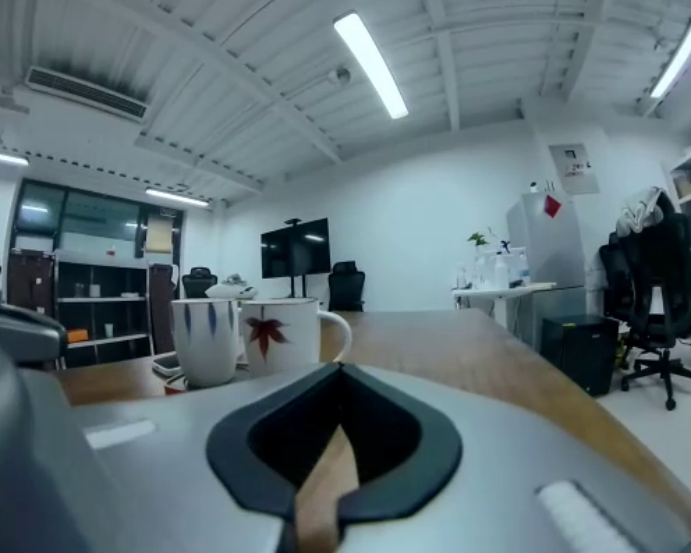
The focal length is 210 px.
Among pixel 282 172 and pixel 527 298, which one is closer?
pixel 527 298

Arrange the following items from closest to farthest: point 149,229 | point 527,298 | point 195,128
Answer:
1. point 527,298
2. point 195,128
3. point 149,229

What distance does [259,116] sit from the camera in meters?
2.03

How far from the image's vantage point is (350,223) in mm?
2856

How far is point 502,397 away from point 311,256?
2.56m

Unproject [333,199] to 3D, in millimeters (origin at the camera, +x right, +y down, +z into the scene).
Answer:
(-175, -1140, 2992)

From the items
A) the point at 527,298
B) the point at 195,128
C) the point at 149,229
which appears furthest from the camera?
the point at 149,229

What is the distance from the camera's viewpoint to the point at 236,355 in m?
0.23

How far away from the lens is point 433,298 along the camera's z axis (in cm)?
232.5

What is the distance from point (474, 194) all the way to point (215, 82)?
3121mm

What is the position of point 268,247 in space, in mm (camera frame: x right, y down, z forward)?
(-1178, -439, 3060)

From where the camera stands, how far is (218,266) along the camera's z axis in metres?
4.16

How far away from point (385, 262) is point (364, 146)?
69.80 inches

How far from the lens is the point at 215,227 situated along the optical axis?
13.324ft

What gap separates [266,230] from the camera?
11.853ft

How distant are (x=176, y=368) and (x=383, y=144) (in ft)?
10.63

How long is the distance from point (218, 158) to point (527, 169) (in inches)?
170.27

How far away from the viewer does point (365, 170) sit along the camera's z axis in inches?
109.25

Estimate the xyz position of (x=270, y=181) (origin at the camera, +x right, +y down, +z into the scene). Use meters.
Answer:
(-1.435, -1.811, 3.666)

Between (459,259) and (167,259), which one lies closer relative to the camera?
(459,259)

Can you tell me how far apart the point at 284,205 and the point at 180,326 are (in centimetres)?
359.6

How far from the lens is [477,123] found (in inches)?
79.98

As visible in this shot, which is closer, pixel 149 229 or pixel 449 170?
pixel 449 170
